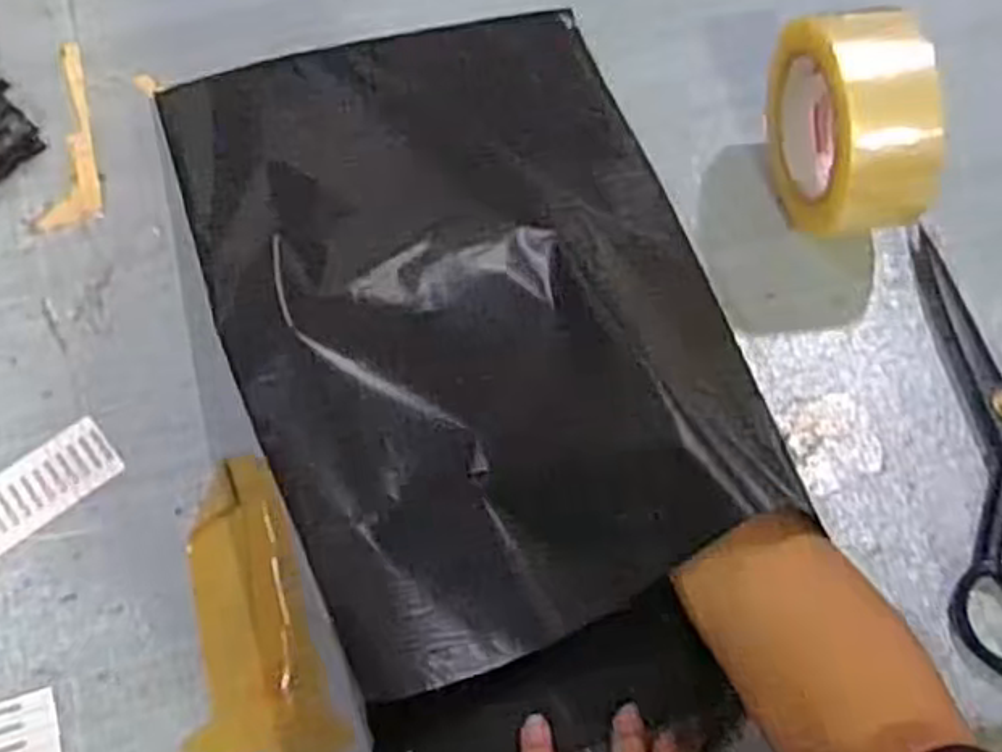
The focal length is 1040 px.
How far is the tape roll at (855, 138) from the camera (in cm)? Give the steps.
Endpoints: (859, 10), (859, 235)
True size ≈ 12.2 cm
Apparent size = 235 − 10 = 225 px
Depth = focal length × true size ÷ apparent size = 1040 × 12.2 ÷ 225 = 56.4 cm
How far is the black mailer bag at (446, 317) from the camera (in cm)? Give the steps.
Endpoints: (338, 44), (580, 633)
True size ≈ 32.4 cm
Apparent size = √((580 − 338)² + (633 − 44)²) = 637 px
Depth = focal length × true size ÷ apparent size = 1040 × 32.4 ÷ 637 = 52.9 cm
